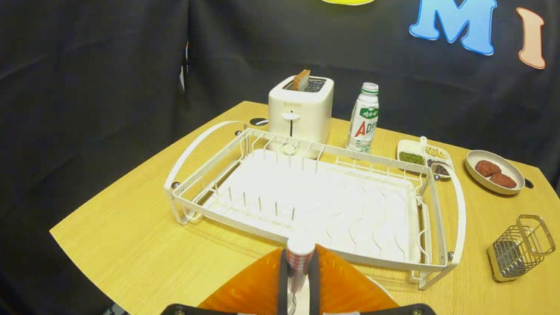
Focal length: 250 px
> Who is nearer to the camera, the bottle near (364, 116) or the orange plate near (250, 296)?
The orange plate
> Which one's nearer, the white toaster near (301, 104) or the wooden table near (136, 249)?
The wooden table
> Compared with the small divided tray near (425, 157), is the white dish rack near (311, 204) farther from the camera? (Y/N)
N
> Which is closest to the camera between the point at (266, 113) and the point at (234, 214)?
The point at (234, 214)
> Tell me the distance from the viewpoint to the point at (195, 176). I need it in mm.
372 millimeters
